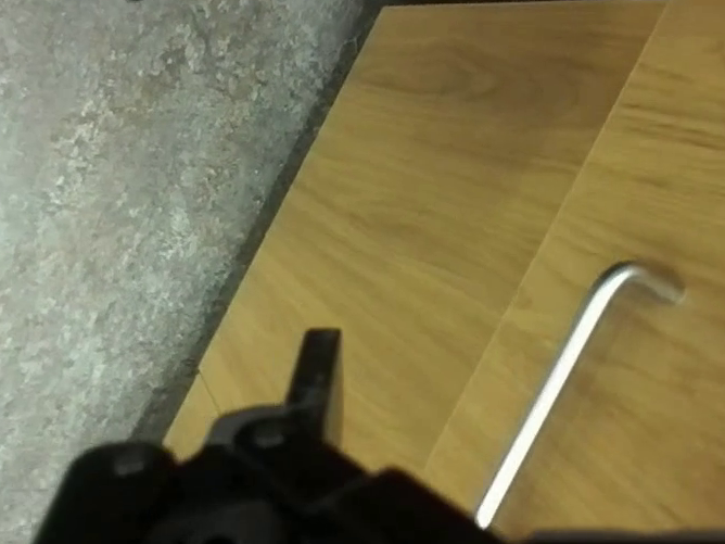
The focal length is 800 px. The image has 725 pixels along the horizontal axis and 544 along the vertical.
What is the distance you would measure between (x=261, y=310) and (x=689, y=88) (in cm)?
61.0

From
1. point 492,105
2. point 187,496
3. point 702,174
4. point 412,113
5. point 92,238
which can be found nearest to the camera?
point 187,496

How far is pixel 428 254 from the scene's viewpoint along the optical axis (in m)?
0.602

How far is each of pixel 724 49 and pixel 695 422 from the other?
0.440 ft

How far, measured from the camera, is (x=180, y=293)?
995 mm

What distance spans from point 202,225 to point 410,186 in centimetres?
39.3

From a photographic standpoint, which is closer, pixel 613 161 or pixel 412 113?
pixel 613 161

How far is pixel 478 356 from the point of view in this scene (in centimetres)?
50.4

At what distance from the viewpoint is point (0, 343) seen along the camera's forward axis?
3.052 feet

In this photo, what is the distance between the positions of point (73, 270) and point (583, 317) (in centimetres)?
79.3

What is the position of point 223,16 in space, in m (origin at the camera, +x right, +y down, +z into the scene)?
(-0.160, -0.294, 0.919)

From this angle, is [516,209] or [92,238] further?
[92,238]

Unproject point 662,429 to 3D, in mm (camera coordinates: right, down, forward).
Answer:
(92, 48, 241)

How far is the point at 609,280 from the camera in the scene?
0.254 m

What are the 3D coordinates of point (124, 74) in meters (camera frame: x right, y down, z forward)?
(-0.265, -0.221, 0.896)

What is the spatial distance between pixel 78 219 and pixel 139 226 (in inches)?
2.64

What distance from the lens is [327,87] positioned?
3.262 feet

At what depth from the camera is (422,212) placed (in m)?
0.633

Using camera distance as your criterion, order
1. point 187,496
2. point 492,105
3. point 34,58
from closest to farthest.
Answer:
1. point 187,496
2. point 492,105
3. point 34,58

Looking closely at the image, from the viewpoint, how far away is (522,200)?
52.7 cm

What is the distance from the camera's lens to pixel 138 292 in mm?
975

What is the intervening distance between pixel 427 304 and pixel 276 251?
330mm
